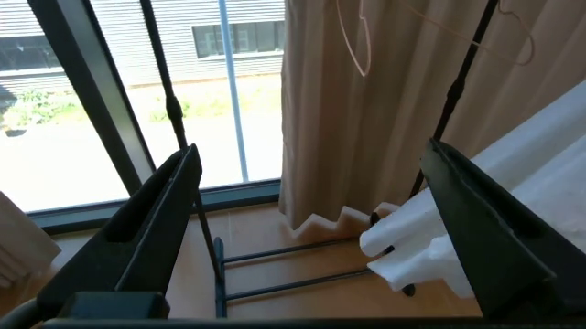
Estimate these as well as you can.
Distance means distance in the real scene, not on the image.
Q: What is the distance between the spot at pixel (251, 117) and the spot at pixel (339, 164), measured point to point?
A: 1.5 ft
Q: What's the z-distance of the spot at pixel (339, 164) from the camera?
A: 4.1 ft
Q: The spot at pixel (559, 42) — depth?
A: 3.5 ft
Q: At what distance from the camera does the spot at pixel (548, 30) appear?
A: 3.3 ft
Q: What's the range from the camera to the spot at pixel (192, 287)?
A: 4.3 ft
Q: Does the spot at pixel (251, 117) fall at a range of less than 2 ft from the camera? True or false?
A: false
